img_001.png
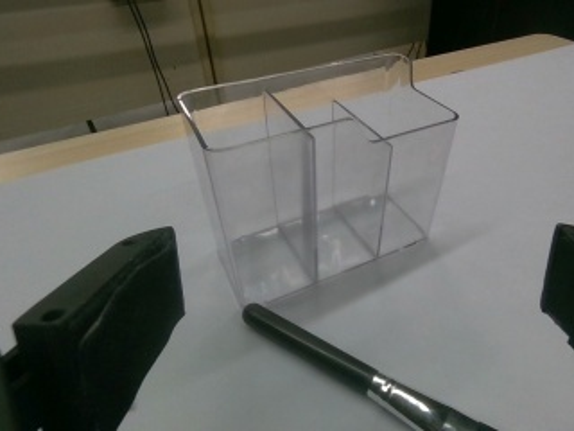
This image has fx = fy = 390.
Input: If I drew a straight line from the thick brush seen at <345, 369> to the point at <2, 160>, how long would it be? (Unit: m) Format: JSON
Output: {"estimate_m": 0.382}
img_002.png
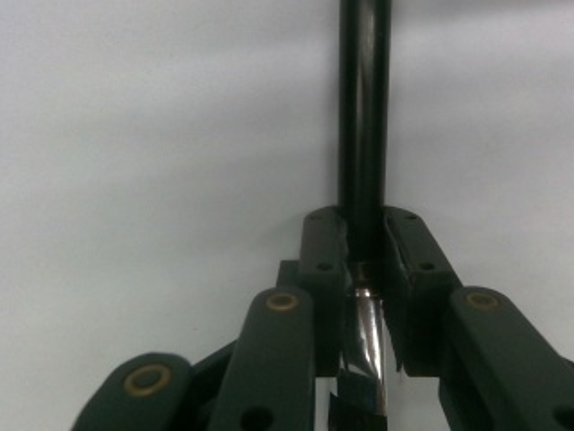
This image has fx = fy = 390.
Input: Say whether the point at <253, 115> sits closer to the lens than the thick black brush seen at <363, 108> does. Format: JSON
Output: {"estimate": false}
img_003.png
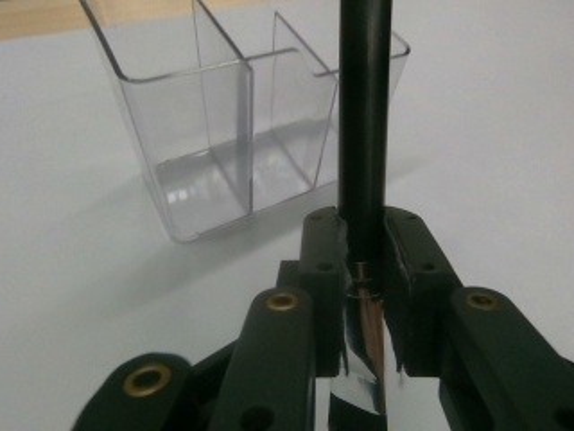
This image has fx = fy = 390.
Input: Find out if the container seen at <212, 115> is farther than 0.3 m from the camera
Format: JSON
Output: {"estimate": false}
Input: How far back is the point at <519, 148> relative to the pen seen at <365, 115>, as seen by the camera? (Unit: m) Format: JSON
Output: {"estimate_m": 0.195}
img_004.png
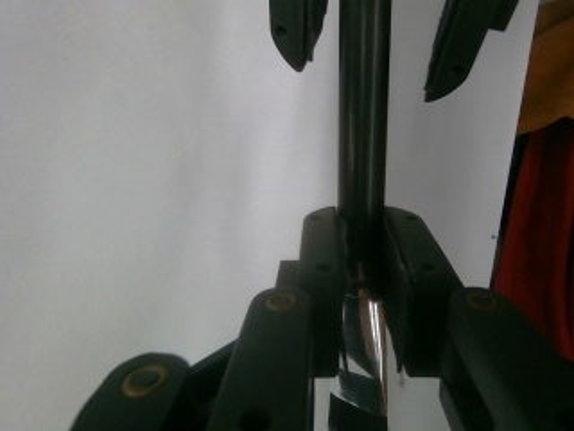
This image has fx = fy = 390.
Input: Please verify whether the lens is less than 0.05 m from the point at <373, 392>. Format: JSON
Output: {"estimate": false}
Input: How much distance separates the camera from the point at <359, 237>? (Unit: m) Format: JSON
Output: {"estimate_m": 0.090}
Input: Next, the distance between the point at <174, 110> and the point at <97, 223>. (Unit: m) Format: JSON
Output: {"estimate_m": 0.061}
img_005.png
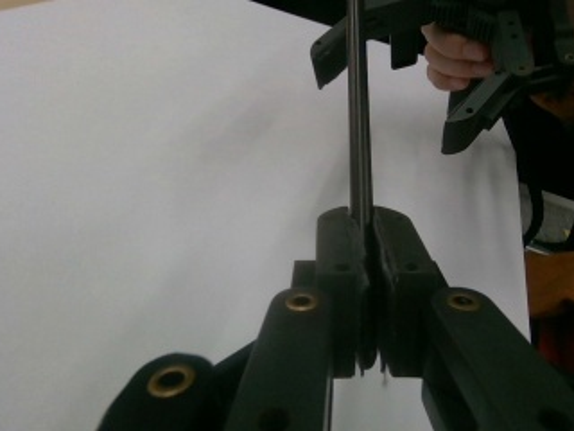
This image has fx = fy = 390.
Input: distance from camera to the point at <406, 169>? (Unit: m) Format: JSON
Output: {"estimate_m": 0.304}
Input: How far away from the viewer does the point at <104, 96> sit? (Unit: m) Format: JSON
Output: {"estimate_m": 0.313}
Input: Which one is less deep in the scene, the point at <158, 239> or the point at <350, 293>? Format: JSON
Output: {"estimate": "point at <350, 293>"}
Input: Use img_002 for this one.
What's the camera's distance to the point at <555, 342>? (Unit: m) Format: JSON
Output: {"estimate_m": 0.114}
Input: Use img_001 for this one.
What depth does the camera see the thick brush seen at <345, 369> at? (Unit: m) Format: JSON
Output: {"estimate_m": 0.174}
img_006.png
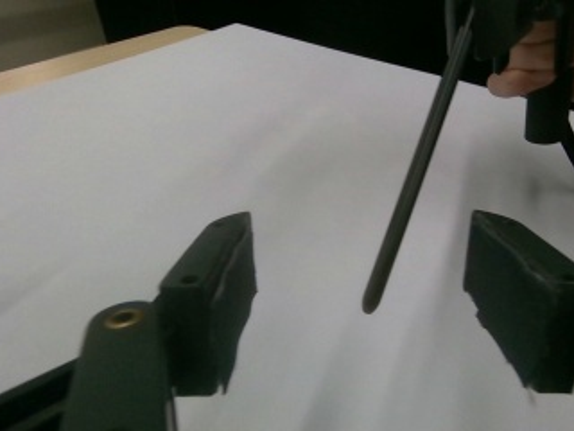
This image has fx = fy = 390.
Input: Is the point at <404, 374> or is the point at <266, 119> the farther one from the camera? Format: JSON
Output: {"estimate": "point at <266, 119>"}
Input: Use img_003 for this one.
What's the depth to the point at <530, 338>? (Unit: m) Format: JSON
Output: {"estimate_m": 0.053}
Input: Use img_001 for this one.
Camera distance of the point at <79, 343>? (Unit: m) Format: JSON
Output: {"estimate_m": 0.062}
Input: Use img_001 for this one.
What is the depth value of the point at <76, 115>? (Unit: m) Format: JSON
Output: {"estimate_m": 1.278}
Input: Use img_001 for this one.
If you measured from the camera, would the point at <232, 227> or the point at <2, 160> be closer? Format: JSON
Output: {"estimate": "point at <232, 227>"}
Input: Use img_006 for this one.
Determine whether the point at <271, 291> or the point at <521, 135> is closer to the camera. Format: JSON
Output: {"estimate": "point at <271, 291>"}
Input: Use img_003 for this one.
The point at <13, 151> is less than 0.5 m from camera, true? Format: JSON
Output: {"estimate": true}
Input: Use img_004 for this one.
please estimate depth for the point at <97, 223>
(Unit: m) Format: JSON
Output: {"estimate_m": 0.178}
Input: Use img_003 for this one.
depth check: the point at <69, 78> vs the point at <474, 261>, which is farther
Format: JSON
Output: {"estimate": "point at <69, 78>"}
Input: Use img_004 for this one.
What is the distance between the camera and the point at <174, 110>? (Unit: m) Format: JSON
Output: {"estimate_m": 0.183}
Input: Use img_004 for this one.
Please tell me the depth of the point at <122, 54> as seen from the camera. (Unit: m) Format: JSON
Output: {"estimate_m": 0.184}
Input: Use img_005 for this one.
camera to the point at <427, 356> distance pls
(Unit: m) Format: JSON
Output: {"estimate_m": 0.074}
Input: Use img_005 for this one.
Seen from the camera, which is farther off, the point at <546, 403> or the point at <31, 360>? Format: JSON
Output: {"estimate": "point at <31, 360>"}
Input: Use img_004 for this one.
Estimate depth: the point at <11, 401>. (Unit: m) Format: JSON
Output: {"estimate_m": 0.172}
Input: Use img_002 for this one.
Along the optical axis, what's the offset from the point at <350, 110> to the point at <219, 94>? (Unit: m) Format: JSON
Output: {"estimate_m": 0.022}
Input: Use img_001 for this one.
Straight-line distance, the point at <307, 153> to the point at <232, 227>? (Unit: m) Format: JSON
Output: {"estimate_m": 0.046}
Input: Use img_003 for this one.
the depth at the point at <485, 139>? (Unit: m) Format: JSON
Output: {"estimate_m": 0.275}
